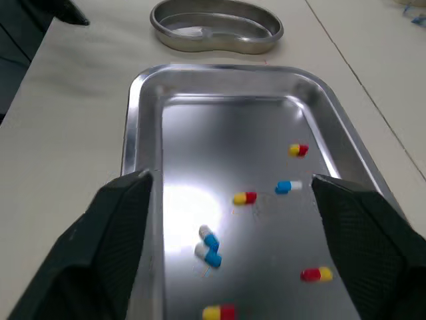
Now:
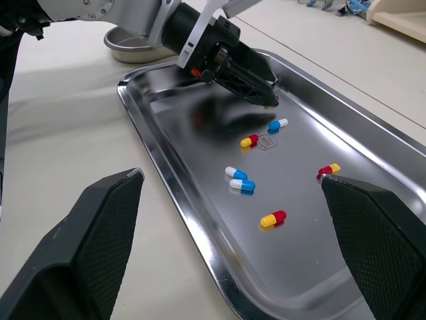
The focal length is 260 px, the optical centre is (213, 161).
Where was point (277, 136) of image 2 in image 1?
[280, 201]
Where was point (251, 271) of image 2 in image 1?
out of view
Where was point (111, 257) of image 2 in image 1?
on the gripper
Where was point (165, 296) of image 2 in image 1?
out of view
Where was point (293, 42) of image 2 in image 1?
[369, 74]
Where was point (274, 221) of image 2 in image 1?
[216, 317]
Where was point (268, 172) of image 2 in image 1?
[247, 244]
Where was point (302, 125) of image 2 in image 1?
hidden
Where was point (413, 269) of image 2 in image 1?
on the gripper
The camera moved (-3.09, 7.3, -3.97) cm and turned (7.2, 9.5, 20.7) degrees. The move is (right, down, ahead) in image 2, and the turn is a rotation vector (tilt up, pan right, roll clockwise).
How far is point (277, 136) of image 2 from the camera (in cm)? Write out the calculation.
Match in image 1: (280, 201)
Lens distortion: small
Corrected for the turn = (280, 201) rotated by (-7.2, -9.5, -20.7) degrees = (253, 214)
Parallax in y = 214 - 136 = 78 px
Pixels from centre = 214 - 161 = 53 px
Depth = (focal length * move down - pixels from centre * move ahead) / parallax = (260 * 7.3 - 53 * (-3.97)) / 78 = (1898 - (-210.41)) / 78 = 2108.41 / 78 = 27.0 cm
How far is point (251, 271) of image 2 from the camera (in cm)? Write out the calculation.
Match in image 1: out of view, so can't triangulate
Depth by eye: about 17.3 cm
